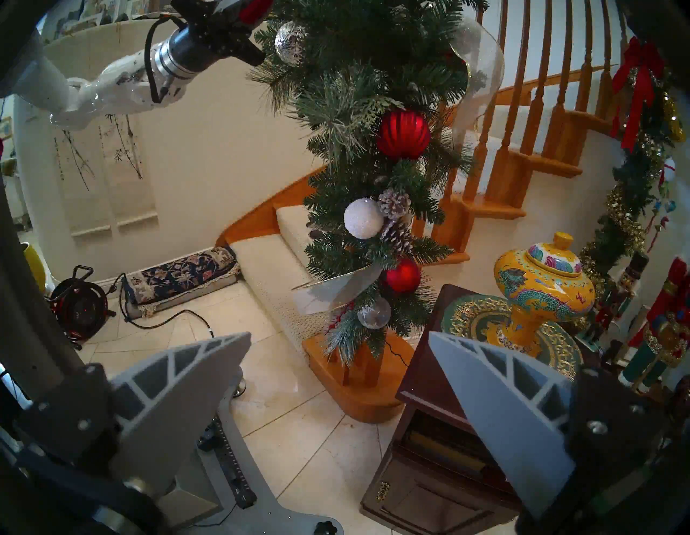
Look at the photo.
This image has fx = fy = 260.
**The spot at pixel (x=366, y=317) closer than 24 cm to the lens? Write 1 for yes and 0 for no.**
0

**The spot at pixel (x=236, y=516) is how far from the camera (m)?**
about 0.590 m

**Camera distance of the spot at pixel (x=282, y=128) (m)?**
about 1.640 m

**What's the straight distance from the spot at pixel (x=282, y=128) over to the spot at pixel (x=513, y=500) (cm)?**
about 195.0 cm

